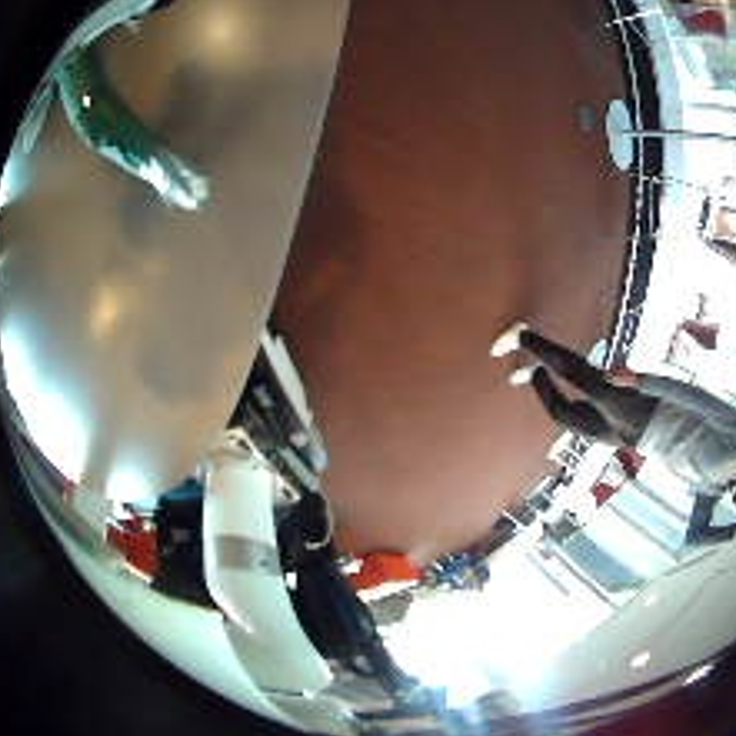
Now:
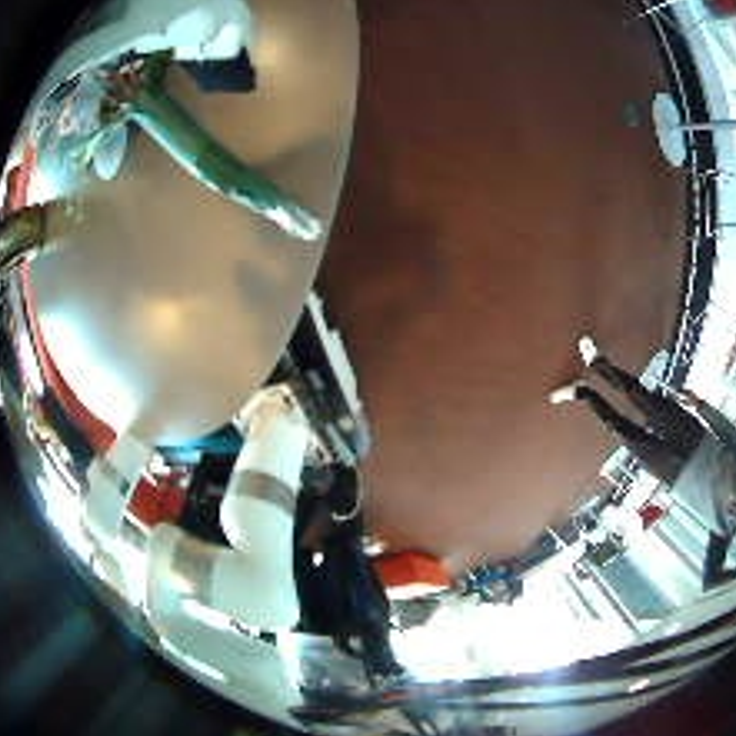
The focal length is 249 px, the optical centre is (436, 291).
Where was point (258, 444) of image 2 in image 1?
[223, 501]
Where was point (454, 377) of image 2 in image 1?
[404, 377]
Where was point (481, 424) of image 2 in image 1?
[432, 420]
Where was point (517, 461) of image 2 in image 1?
[469, 451]
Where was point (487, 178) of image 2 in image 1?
[440, 172]
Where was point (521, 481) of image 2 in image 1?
[473, 470]
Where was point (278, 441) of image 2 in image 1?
[244, 495]
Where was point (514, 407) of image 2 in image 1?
[463, 401]
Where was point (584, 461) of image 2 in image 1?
[531, 446]
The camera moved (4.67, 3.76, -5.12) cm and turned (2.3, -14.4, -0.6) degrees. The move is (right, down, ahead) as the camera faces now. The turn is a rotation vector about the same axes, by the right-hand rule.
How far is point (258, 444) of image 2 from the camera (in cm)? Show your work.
Same point in image 1: (223, 501)
Lens distortion: too large to triangulate
Depth ≈ 27.5 cm
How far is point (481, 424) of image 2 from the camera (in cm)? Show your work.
Same point in image 1: (432, 420)
Lens distortion: too large to triangulate
Depth ≈ 148.1 cm
